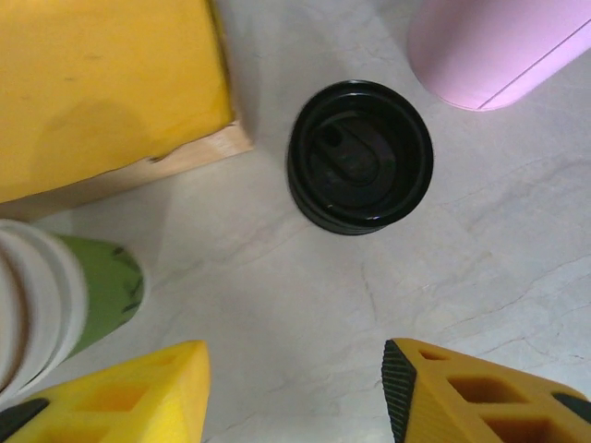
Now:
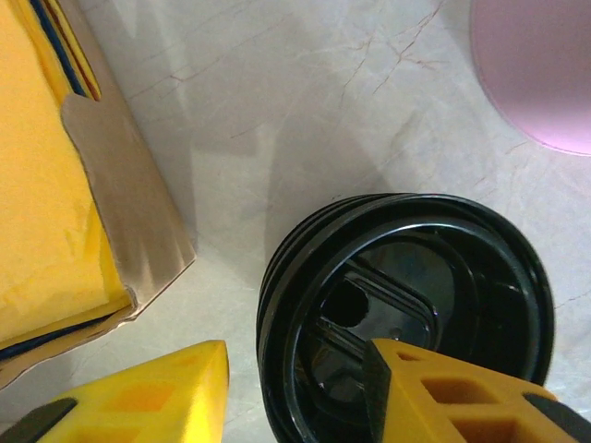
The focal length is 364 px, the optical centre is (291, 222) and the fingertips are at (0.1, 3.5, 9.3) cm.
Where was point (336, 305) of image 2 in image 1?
[326, 136]
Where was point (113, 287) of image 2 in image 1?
[225, 118]
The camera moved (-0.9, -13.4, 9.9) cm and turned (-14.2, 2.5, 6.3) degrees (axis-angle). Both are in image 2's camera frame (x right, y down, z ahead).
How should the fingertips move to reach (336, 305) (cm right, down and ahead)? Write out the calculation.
Match in image 1: (326, 136)
Lens distortion: small
With the camera's turn undone = (326, 136) rotated by (14.2, -2.5, -6.3) degrees = (297, 30)
Parallax in y = 30 - 305 = -275 px
Pixels from centre = 30 - 222 = -192 px
Depth = (focal length × move down - pixels from centre × move ahead) / parallax = (364 × (-13.4) - (-192) × 9.9) / (-275) = (-4877.6 - (-1900.8)) / (-275) = -2976.8 / (-275) = 10.8 cm
Right of the camera = (x - centre x) × depth / focal length = (336 - 291) × 10.8 / 364 = 1.3 cm
Down from the camera = (y - centre y) × depth / focal length = (305 - 222) × 10.8 / 364 = 2.5 cm
Offset = (right, down, depth) - fingertips = (1.3, 2.5, 10.8) - (0.1, 3.5, 9.3) = (1.2, -1.0, 1.5) cm
Between the fingers? no
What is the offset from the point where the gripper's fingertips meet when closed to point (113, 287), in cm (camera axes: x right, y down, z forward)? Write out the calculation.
Match in image 1: (225, 118)
Lens distortion: small
With the camera's turn undone = (225, 118) rotated by (14.2, -2.5, -6.3) degrees = (182, 19)
Parallax in y = 19 - 287 = -268 px
Pixels from centre = 19 - 222 = -203 px
Depth = (focal length × move down - pixels from centre × move ahead) / parallax = (364 × (-13.4) - (-203) × 9.9) / (-268) = (-4877.6 - (-2009.7)) / (-268) = -2867.9 / (-268) = 10.7 cm
Right of the camera = (x - centre x) × depth / focal length = (113 - 291) × 10.7 / 364 = -5.2 cm
Down from the camera = (y - centre y) × depth / focal length = (287 - 222) × 10.7 / 364 = 1.9 cm
Offset = (right, down, depth) - fingertips = (-5.2, 1.9, 10.7) - (0.1, 3.5, 9.3) = (-5.3, -1.6, 1.4) cm
Between the fingers? no
